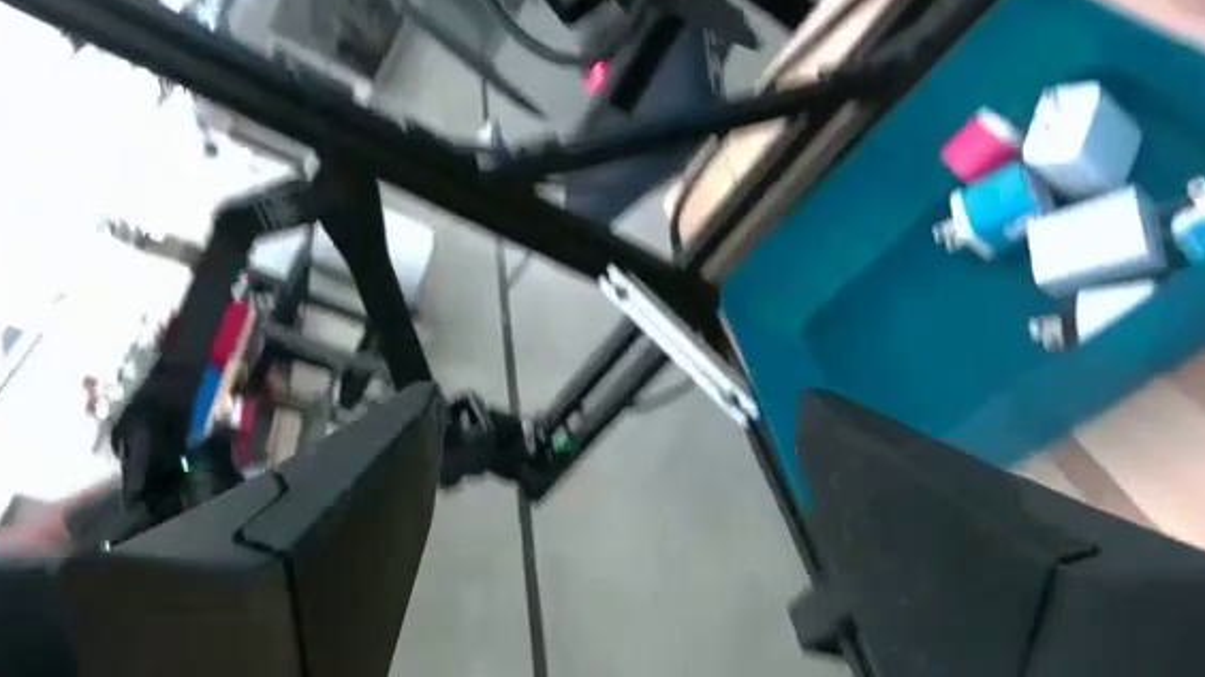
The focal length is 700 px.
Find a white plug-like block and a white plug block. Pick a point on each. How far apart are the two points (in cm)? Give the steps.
White plug-like block: at (1080, 150), depth ≈ 32.5 cm
White plug block: at (1094, 242), depth ≈ 32.2 cm
Offset across the image ≈ 4.4 cm
Depth offset = 32.5 - 32.2 = 0.3 cm
Straight-line distance = √(offset across the image² + depth offset²) = √(4.4² + 0.3²) = 4.4 cm
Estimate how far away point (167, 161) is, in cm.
388.1
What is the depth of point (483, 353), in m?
3.348
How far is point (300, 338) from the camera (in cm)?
386.8
